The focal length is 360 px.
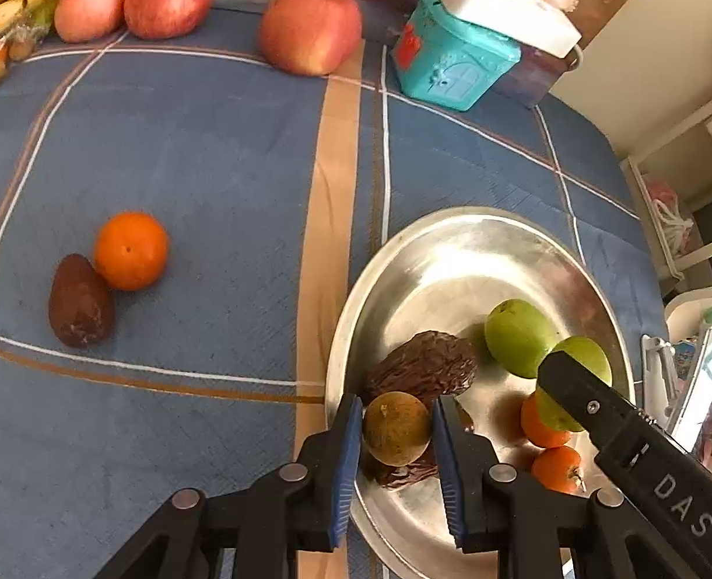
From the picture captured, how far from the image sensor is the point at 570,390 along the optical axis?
11.4 centimetres

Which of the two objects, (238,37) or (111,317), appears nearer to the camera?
(111,317)

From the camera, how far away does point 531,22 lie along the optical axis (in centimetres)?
18.9

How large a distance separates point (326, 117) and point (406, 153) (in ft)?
0.19

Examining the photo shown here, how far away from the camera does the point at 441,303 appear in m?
0.20

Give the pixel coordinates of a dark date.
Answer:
(79, 302)

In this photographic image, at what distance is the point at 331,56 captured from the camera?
0.21 metres

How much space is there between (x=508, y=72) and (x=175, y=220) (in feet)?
1.13

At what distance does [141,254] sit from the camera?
0.14 metres

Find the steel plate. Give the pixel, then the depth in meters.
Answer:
[445,255], 0.201 meters

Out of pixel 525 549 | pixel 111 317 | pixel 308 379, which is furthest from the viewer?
pixel 308 379

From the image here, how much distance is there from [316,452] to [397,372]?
80 mm

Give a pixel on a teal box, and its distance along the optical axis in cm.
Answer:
[454, 59], 22.4 cm

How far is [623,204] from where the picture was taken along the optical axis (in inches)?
14.10

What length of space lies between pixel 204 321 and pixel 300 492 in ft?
0.36

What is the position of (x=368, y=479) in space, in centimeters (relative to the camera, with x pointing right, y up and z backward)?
(0.4, -8.6, -14.6)

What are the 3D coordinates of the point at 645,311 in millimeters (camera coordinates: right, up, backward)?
(313, -20, -296)

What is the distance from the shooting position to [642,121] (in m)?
0.37

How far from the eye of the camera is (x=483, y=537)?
0.06 metres

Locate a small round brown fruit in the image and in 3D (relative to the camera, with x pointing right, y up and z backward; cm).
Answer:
(396, 427), at (1.3, -4.5, -11.1)

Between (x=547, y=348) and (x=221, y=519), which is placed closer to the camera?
(x=221, y=519)
